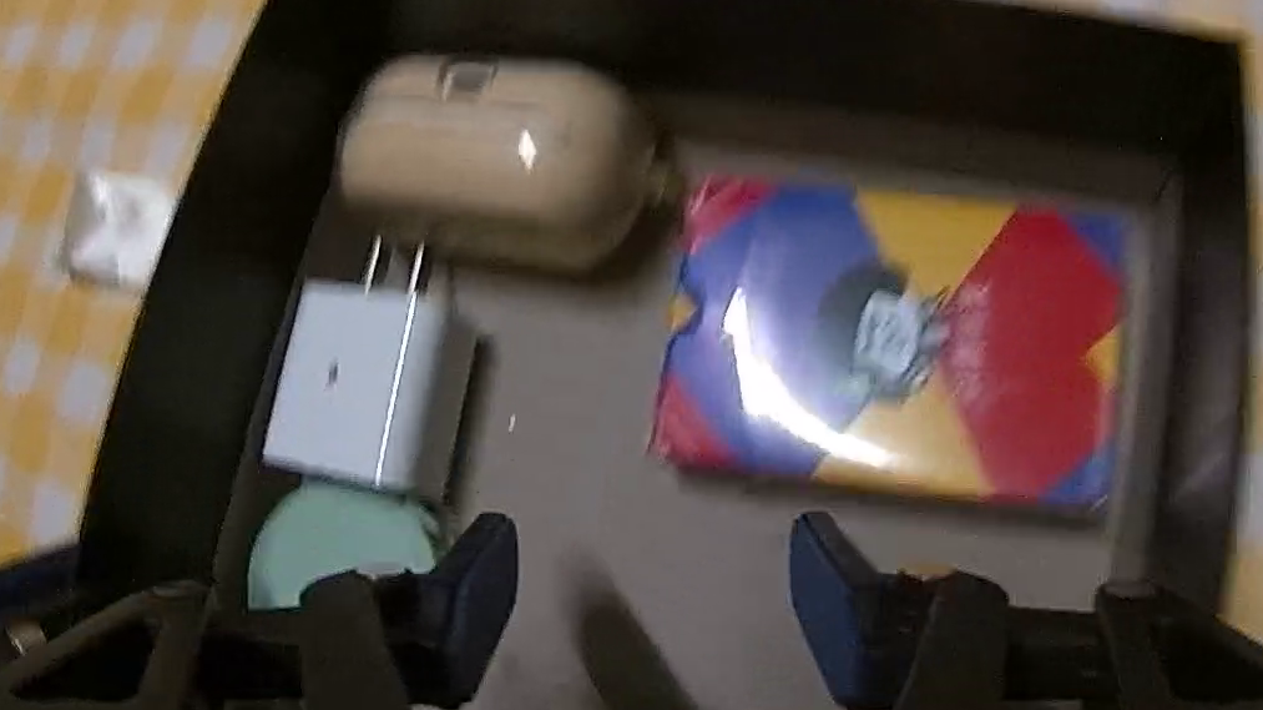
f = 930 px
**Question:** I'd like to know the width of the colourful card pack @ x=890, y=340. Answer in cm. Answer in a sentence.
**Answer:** The physical width of the colourful card pack @ x=890, y=340 comes out to 5.9 centimeters.

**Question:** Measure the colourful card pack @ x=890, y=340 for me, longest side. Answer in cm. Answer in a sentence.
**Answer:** Based on the photo, the length of the colourful card pack @ x=890, y=340 is estimated at 9.0 centimeters.

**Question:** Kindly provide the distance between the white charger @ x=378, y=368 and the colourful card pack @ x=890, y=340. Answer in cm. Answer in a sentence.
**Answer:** Between the white charger @ x=378, y=368 and the colourful card pack @ x=890, y=340, the distance is 10.8 centimeters.

